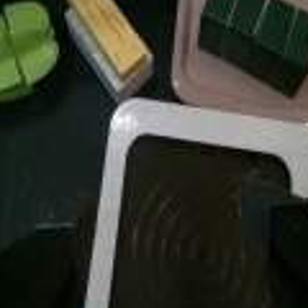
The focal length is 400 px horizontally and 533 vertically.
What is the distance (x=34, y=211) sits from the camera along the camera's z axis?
1.009 ft

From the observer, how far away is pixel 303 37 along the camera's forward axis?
301 mm

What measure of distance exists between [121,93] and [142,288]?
0.386 feet

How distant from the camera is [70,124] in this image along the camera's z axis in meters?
0.33

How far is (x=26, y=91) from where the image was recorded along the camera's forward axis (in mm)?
326

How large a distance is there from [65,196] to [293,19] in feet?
0.67

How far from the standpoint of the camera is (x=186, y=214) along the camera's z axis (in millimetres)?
270

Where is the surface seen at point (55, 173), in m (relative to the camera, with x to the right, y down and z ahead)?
(-0.077, 0.011, 0.316)

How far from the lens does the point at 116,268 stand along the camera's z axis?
259 millimetres

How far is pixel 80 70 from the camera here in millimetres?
339

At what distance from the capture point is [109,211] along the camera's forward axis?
0.27m

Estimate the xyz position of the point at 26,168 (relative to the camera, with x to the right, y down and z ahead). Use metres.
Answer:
(-0.099, 0.008, 0.317)

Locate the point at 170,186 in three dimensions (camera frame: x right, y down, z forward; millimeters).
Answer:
(11, 16, 275)

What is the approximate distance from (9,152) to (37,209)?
4.3cm

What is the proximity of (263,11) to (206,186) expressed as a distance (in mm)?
115

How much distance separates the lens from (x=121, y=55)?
0.30 m

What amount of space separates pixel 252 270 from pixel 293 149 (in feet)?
0.23

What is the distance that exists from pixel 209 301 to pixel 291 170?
8.8cm
